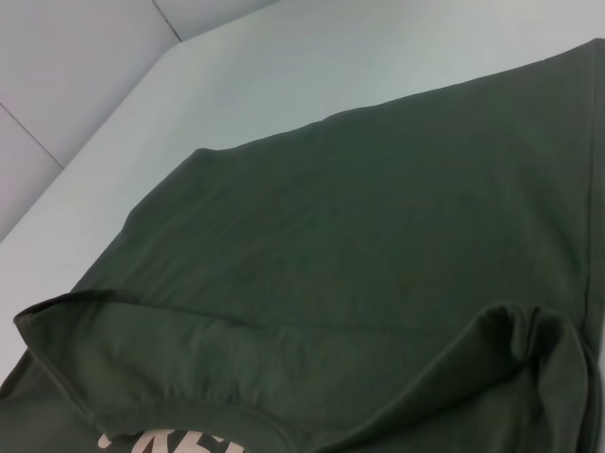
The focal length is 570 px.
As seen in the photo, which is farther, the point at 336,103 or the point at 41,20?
the point at 41,20

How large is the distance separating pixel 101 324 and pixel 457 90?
381mm

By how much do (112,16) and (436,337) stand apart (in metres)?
0.917

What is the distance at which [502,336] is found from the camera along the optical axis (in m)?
0.272

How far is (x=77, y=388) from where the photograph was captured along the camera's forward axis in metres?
0.473

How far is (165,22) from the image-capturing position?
110.4 centimetres

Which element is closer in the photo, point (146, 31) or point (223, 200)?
point (223, 200)

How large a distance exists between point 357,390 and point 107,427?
20.3cm

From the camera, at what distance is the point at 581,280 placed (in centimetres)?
30.7

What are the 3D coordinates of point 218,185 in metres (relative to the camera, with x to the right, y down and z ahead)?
(-0.094, -0.046, 0.605)

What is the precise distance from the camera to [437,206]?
1.334 ft

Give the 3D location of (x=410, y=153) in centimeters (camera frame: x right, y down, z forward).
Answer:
(8.4, -6.2, 46.9)

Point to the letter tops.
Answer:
[171,444]

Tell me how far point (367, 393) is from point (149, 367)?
19.6cm

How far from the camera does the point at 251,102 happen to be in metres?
0.724

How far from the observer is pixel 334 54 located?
2.296 ft

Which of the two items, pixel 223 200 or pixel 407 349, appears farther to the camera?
pixel 223 200

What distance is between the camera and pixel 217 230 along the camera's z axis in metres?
0.539
